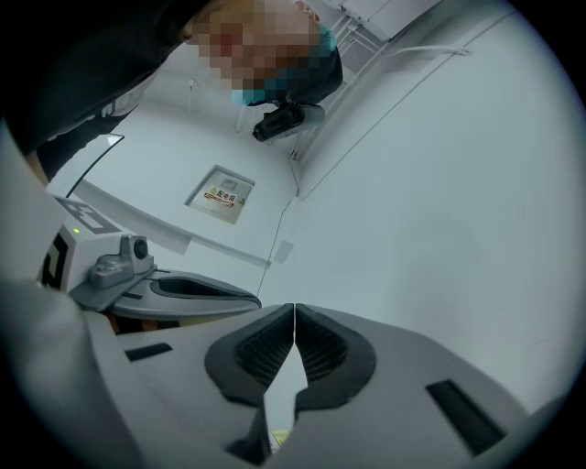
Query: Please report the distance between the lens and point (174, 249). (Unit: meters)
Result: 0.907 meters
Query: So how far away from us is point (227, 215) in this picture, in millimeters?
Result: 1117 millimeters
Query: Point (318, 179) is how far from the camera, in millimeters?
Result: 1157 millimeters
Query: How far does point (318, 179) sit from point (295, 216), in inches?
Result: 15.5 inches
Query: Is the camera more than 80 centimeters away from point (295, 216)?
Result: yes
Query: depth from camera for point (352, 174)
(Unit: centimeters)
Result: 73.4 centimeters
